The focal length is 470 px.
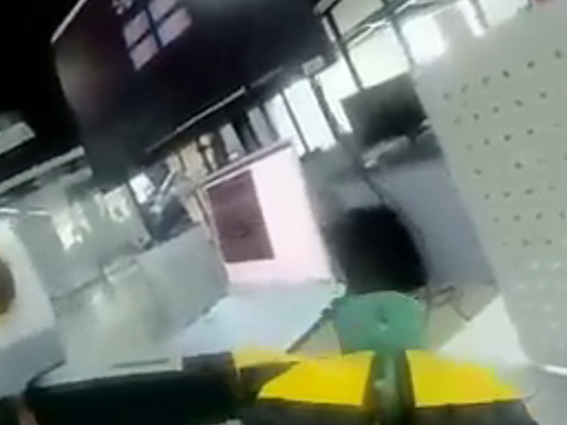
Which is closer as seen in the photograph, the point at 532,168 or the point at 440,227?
the point at 532,168

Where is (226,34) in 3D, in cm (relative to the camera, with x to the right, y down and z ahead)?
(-8.6, -24.1, 60.8)

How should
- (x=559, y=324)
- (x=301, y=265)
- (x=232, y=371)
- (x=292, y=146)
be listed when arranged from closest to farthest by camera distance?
(x=232, y=371) → (x=559, y=324) → (x=292, y=146) → (x=301, y=265)

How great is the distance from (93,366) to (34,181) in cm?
647.1

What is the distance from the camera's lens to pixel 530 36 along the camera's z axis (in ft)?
0.948

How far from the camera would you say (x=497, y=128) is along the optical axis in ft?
1.191

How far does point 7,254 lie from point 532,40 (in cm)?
35.0

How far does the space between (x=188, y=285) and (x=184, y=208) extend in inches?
41.00

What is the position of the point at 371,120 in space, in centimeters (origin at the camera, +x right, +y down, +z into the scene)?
(57.4, -60.4, 297.1)

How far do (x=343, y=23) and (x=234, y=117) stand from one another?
5.119 meters

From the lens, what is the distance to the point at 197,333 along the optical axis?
33.63 inches

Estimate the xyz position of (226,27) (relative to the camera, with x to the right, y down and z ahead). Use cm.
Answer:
(-8.6, -24.9, 60.4)

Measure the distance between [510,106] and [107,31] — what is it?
70.9 cm

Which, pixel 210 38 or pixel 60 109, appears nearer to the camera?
pixel 210 38

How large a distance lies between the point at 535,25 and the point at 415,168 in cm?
241.2

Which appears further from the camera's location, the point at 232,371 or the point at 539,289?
the point at 539,289

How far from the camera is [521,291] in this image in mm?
432

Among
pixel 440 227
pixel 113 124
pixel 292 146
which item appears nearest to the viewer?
pixel 292 146

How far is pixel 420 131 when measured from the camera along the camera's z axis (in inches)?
113.87

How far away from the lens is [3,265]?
0.162 metres

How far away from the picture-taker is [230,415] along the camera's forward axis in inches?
7.65

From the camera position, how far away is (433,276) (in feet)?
8.898

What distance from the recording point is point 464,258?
2.636 metres
